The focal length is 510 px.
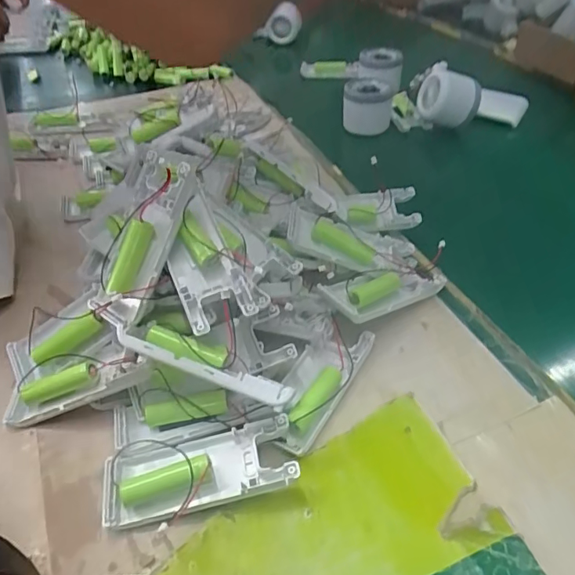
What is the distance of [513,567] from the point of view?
0.25 m

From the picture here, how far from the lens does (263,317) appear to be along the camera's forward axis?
1.093 ft

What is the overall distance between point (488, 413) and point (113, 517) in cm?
22.6

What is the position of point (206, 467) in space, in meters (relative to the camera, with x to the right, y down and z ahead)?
(-0.044, 0.097, 0.277)

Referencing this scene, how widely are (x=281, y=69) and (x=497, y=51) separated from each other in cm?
40.6

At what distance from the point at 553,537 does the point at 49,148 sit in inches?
24.12

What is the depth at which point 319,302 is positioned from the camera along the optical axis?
1.225 feet

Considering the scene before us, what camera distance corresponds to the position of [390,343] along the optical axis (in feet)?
1.19

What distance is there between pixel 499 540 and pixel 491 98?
52.8cm

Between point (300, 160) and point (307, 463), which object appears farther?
point (300, 160)

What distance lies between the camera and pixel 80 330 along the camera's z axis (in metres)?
0.33

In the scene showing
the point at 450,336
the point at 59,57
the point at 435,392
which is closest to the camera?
the point at 435,392

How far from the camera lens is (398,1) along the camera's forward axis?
3.583 feet

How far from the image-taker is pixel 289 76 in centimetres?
104.6

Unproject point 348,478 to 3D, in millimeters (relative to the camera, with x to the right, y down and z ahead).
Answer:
(35, 108, 289)

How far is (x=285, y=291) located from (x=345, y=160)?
39.3 centimetres

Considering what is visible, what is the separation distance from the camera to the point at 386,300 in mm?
366

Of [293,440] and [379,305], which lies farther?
[379,305]

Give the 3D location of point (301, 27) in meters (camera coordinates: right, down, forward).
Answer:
(0.026, -0.471, 0.926)

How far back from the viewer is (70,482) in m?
0.29

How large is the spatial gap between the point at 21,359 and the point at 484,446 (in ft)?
1.00

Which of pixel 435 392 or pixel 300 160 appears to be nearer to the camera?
pixel 435 392

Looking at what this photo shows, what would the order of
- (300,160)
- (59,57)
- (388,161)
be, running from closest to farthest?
1. (300,160)
2. (388,161)
3. (59,57)
